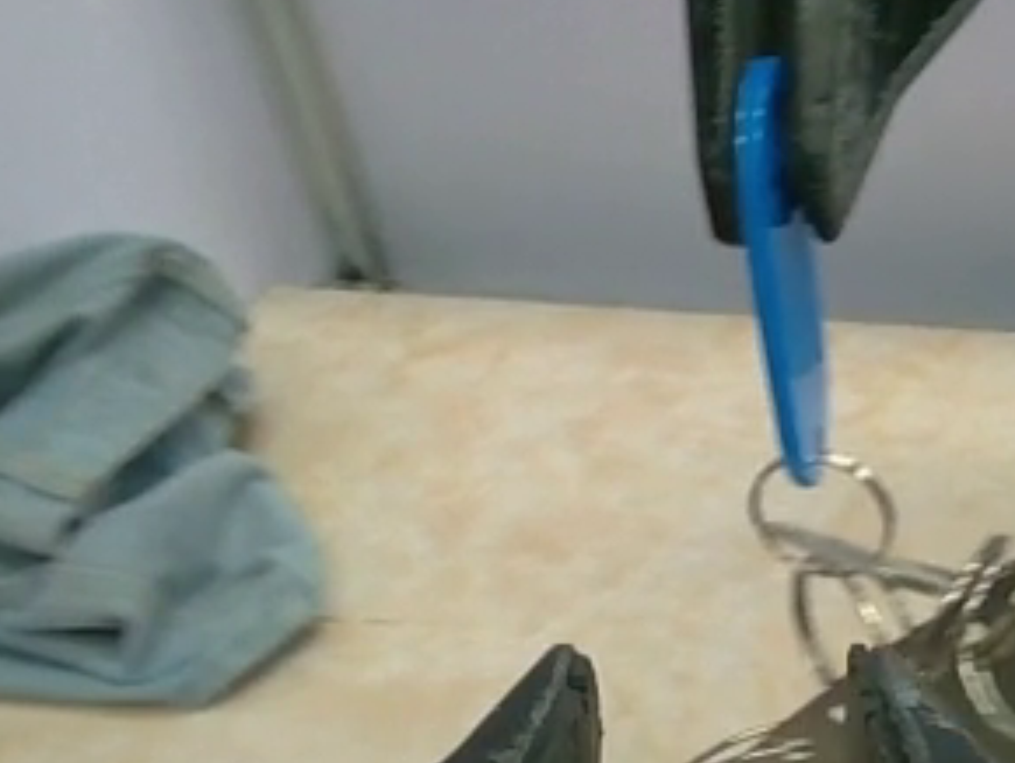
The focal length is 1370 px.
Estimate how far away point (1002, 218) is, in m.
0.75
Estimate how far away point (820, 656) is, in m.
0.53
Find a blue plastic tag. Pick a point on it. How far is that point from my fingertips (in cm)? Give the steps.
Where the fingertips would meet: pixel (723, 683), depth ≈ 14.9 cm
Blue plastic tag: pixel (782, 313), depth ≈ 14.2 cm
Forward = object depth − fingertip depth = 14.2 − 14.9 = -0.7 cm
Right of the fingertips ≈ 0.6 cm
Down from the fingertips ≈ -3.9 cm
Total distance = √(forward² + right² + down²) = √((-0.7)² + 0.6² + (-3.9)²) = 4.0 cm
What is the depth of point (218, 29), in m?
0.83
